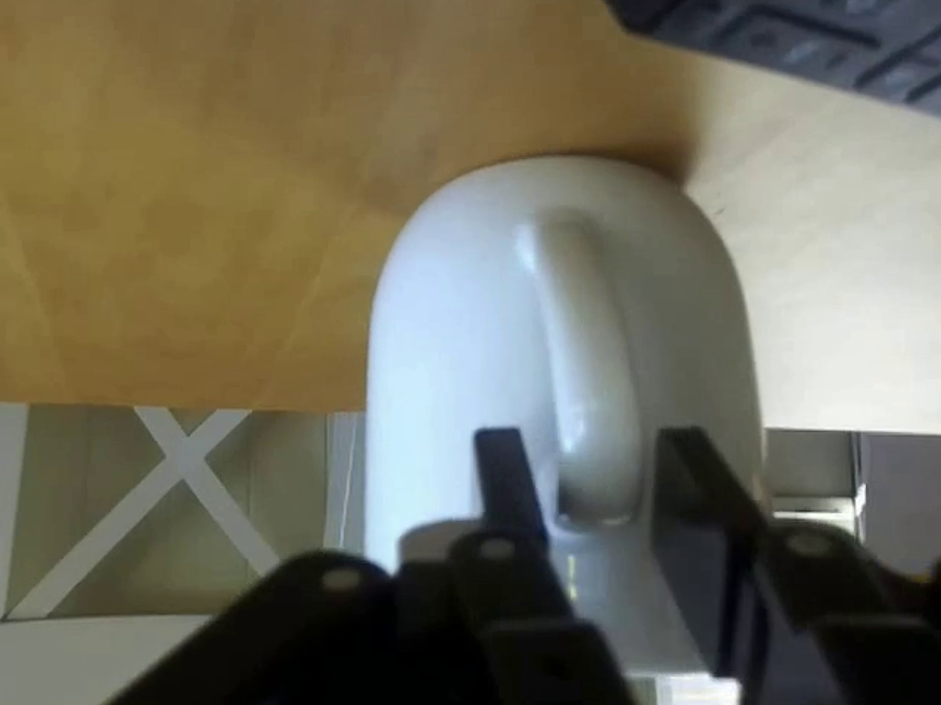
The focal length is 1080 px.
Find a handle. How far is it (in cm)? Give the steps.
Location: (587, 341)
Opposite edges: (550, 372), (630, 360)
Size in pixels = √((630 - 550)² + (372 - 360)²) = 81 px
Real size ≈ 1.3 cm
Distance from the camera = focal length × real size / size in pixels = 1080 × 1.3 / 81 = 17.3 cm
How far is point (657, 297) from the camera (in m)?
0.19
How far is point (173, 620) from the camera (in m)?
0.95
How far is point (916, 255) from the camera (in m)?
0.27
